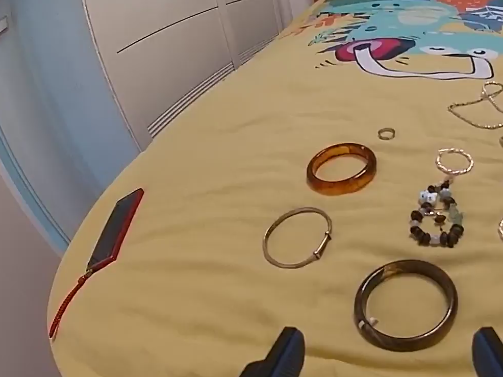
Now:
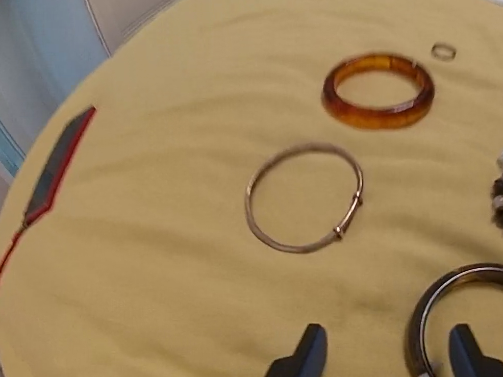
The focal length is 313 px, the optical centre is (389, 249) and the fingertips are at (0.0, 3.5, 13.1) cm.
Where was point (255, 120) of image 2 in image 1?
[264, 196]
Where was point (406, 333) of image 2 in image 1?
[354, 304]
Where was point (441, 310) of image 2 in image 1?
[375, 290]
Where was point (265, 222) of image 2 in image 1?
[274, 253]
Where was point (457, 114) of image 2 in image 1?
[392, 176]
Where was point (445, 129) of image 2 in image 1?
[384, 187]
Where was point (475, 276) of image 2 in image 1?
[397, 269]
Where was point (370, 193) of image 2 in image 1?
[336, 232]
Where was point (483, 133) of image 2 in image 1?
[409, 184]
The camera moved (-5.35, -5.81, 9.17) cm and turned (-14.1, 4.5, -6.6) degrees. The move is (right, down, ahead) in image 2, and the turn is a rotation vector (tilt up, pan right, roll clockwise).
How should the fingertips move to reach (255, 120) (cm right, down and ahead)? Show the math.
Match in image 1: (264, 196)
Lens distortion: too large to triangulate
Estimated depth ≈ 18.6 cm
Right of the camera ≈ -9.0 cm
Down from the camera ≈ -8.8 cm
From the fingertips = (right, down, depth) − fingertips = (-9.0, -8.8, 18.6) − (0.0, 3.5, 13.1) = (-9.0, -12.3, 5.5) cm
Between the fingers? no
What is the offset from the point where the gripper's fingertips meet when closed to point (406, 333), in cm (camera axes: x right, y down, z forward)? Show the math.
Match in image 1: (354, 304)
Lens distortion: small
Corrected for the turn = (354, 304) rotated by (14.1, -4.5, 6.6) degrees = (328, 221)
Disparity in y = 221 − 333 = -112 px
Pixels from centre = 221 − 249 = -28 px
Depth = (focal length × move down − pixels from centre × move ahead) / disparity = (313 × (-5.81) − (-28) × 9.17) / (-112) = (-1818.53 − (-256.76)) / (-112) = -1561.77 / (-112) = 13.9 cm
Right of the camera = (x − centre x) × depth / focal length = (406 − 389) × 13.9 / 313 = 0.8 cm
Down from the camera = (y − centre y) × depth / focal length = (333 − 249) × 13.9 / 313 = 3.7 cm
From the fingertips = (right, down, depth) − fingertips = (0.8, 3.7, 13.9) − (0.0, 3.5, 13.1) = (0.8, 0.2, 0.8) cm
Between the fingers? maybe
